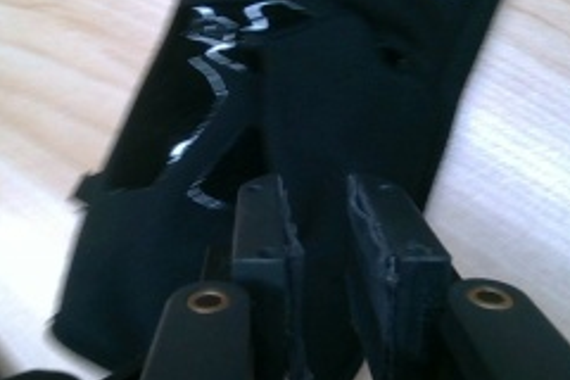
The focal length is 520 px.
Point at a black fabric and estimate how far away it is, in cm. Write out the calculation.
Position in the image: (305, 79)
Edges: (149, 76), (428, 189)
Apparent size = sqrt((428 - 149)**2 + (189 - 76)**2) = 301 px
True size ~ 9.4 cm
Distance from the camera = focal length * true size / apparent size = 520 * 9.4 / 301 = 16.2 cm
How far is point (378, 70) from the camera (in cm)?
15.5
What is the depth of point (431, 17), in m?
0.159
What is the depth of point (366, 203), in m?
0.090
